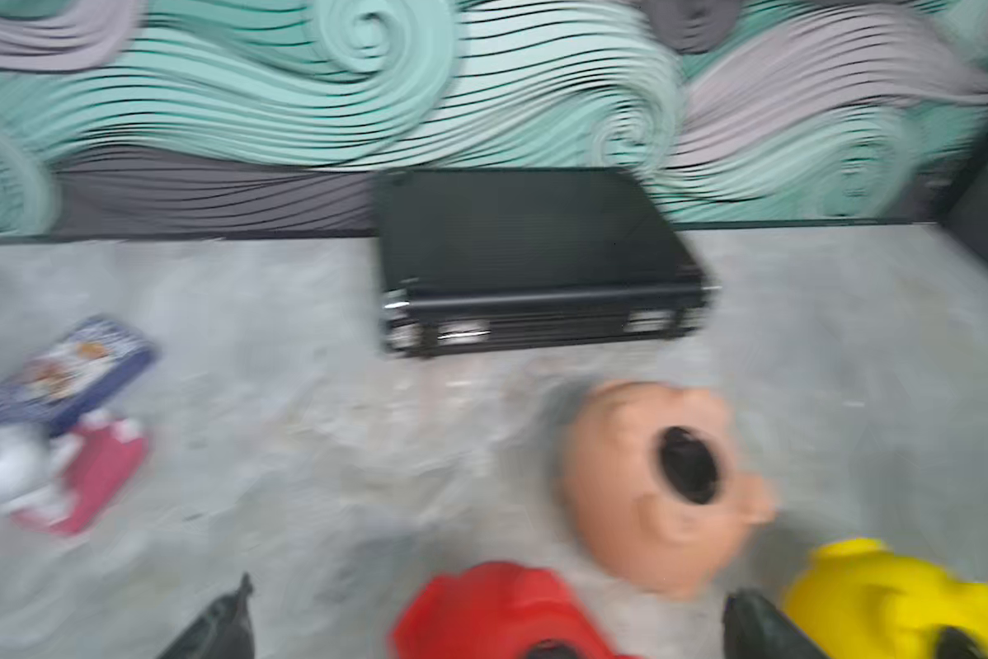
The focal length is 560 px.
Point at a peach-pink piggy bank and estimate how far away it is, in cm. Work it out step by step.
Pixel: (665, 504)
Endpoints: (575, 527), (734, 445)
Span in pixels = sqrt((734 - 575)**2 + (527 - 445)**2) = 179 px
Actual span ~ 10.2 cm
Depth = focal length * actual span / span in pixels = 560 * 10.2 / 179 = 31.9 cm
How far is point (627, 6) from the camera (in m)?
0.536
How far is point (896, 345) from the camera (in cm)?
54.0
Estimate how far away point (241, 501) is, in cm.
36.8
